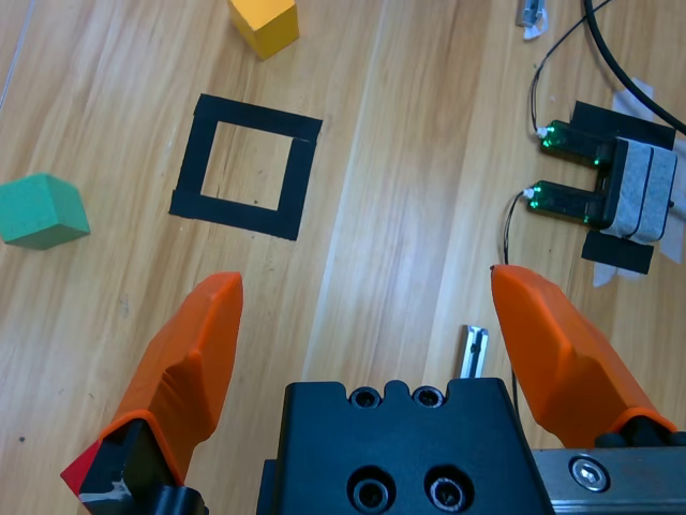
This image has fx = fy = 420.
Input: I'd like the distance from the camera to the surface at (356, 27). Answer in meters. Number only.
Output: 0.352
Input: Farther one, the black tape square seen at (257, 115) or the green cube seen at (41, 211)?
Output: black tape square
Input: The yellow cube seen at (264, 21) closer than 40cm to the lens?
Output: Yes.
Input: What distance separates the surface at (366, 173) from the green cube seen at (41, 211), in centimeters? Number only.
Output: 23.6
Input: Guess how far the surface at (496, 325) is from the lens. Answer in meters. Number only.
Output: 0.330
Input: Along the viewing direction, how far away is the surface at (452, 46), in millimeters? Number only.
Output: 353
